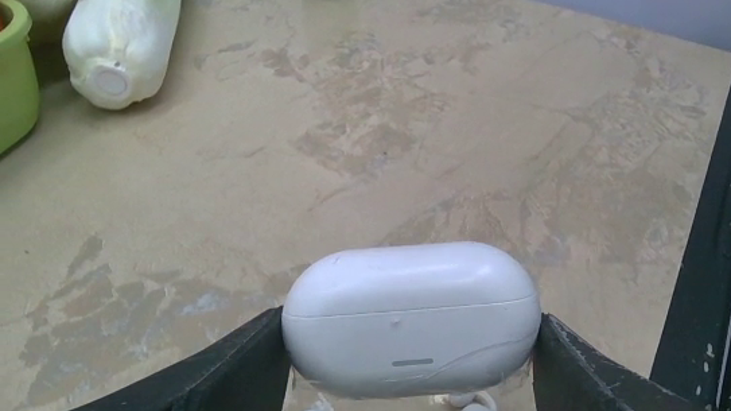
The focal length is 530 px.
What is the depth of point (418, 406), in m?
0.264
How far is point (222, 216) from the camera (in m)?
0.350
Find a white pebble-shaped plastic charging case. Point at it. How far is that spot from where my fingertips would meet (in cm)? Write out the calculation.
Where the fingertips would meet: at (410, 333), depth ≈ 14.8 cm
White pebble-shaped plastic charging case: at (418, 320), depth ≈ 12.8 cm
Forward = object depth - fingertip depth = 12.8 - 14.8 = -2.0 cm
Right of the fingertips ≈ 0.3 cm
Down from the fingertips ≈ -0.7 cm
Total distance = sqrt(forward^2 + right^2 + down^2) = sqrt((-2.0)^2 + 0.3^2 + (-0.7)^2) = 2.1 cm
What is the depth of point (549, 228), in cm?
35.9
